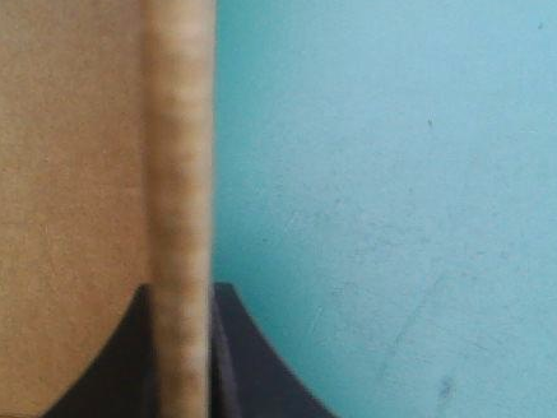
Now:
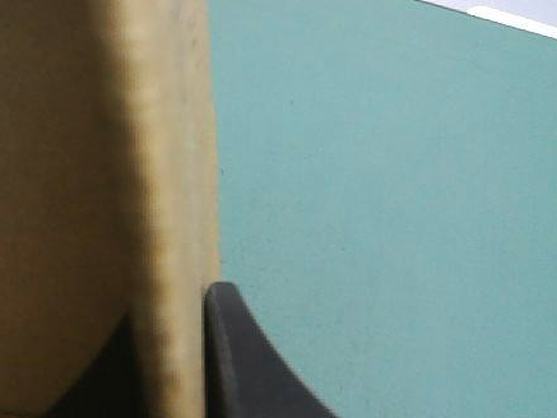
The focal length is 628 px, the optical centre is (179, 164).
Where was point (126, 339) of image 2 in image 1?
on the gripper
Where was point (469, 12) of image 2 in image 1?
out of view
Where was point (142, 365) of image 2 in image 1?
on the gripper
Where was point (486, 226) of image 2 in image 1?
out of view
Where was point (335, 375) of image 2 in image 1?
out of view
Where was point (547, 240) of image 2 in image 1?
out of view
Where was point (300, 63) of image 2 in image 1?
out of view
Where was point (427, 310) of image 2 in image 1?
out of view
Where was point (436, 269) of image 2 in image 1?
out of view
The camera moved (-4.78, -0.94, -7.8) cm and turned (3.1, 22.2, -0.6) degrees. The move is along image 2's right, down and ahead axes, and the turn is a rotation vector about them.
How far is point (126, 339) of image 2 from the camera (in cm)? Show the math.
Match in image 1: it moves with the camera, so can't triangulate
Depth ≈ 9.6 cm
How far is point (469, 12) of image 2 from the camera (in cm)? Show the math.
Match in image 1: out of view, so can't triangulate
Depth ≈ 58.1 cm
